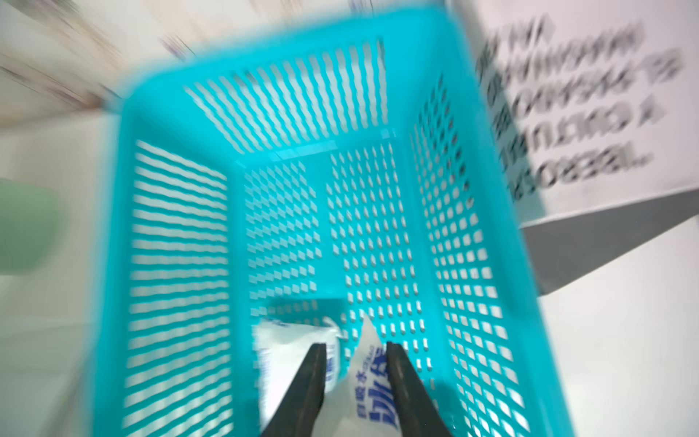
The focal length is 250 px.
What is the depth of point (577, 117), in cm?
16.9
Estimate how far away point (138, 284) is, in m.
0.179
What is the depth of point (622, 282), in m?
0.217
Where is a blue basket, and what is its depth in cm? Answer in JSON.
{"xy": [311, 196], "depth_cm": 26.9}
